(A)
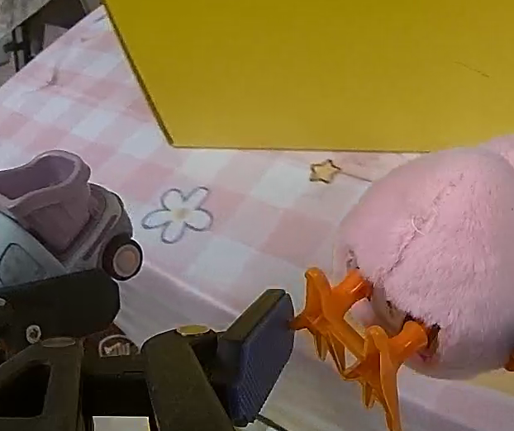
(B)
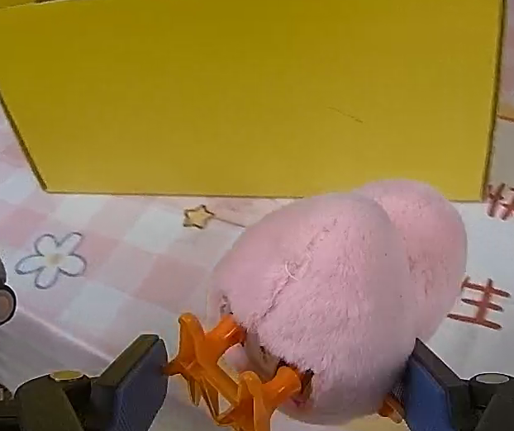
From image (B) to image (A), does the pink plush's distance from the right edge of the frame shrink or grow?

Shrink.

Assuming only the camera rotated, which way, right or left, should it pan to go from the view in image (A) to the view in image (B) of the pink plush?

Right.

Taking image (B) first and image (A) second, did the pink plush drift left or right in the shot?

Right.

